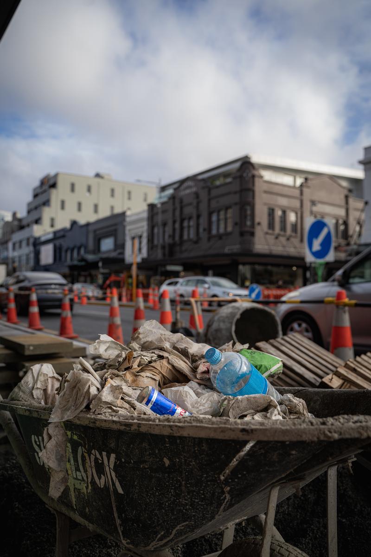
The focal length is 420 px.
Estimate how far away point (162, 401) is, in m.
1.74
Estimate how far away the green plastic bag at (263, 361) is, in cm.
246.9
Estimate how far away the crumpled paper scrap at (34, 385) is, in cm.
218.0
